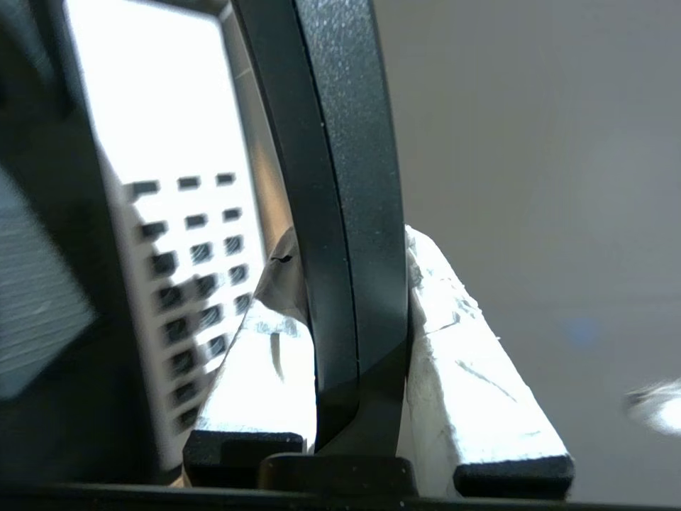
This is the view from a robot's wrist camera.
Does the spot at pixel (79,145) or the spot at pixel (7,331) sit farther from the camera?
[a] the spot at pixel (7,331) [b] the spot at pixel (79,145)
b
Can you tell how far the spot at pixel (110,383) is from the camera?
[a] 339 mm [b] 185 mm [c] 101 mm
b
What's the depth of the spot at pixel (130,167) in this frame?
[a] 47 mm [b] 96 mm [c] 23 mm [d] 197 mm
d
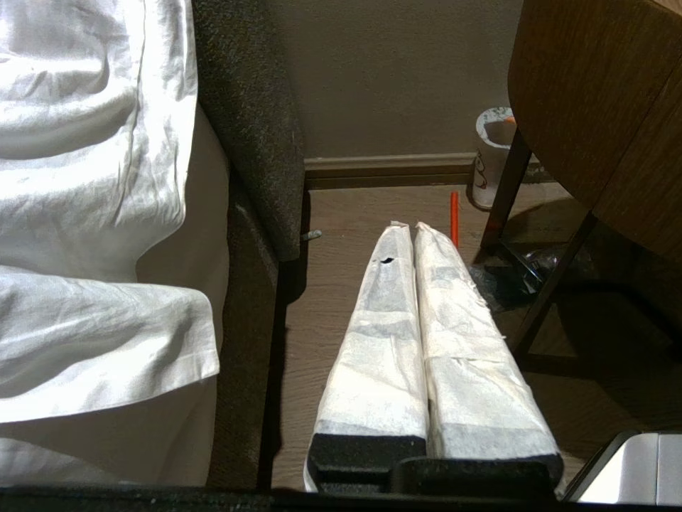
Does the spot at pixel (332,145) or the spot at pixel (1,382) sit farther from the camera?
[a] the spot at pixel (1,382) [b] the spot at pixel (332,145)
b
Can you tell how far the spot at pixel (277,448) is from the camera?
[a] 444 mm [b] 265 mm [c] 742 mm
c
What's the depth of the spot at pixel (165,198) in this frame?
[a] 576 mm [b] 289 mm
b
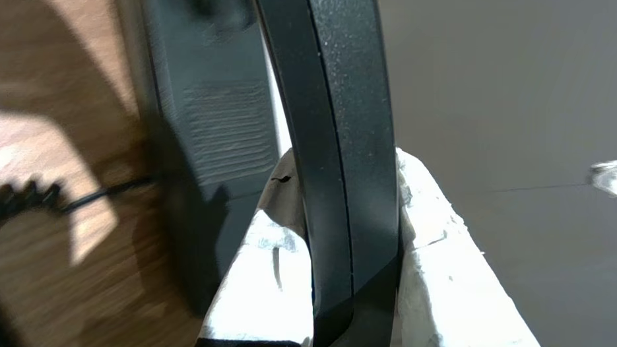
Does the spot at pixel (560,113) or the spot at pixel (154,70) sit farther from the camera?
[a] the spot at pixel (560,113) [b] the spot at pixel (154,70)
a
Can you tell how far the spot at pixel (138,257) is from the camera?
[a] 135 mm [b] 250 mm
b
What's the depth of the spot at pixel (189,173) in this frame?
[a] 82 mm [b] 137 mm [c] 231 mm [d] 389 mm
c
